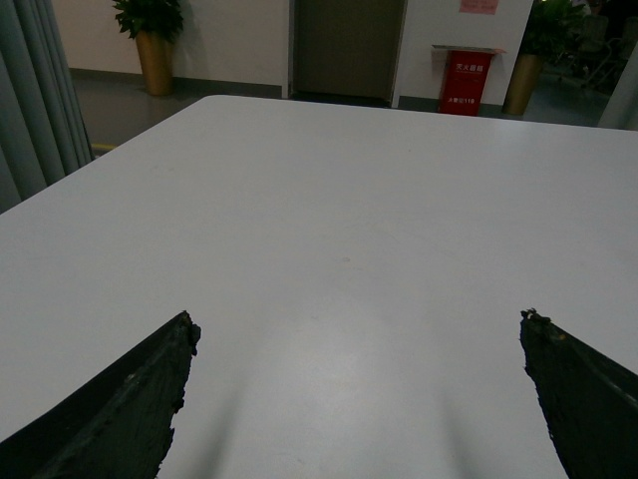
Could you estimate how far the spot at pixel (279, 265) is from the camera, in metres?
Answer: 0.280 m
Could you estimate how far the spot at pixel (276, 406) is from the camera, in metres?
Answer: 0.182 m
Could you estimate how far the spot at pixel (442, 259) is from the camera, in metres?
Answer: 0.298 m
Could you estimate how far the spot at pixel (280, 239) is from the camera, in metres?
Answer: 0.311 m
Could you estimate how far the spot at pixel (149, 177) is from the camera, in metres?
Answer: 0.404 m
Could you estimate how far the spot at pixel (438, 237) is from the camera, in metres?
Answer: 0.327 m
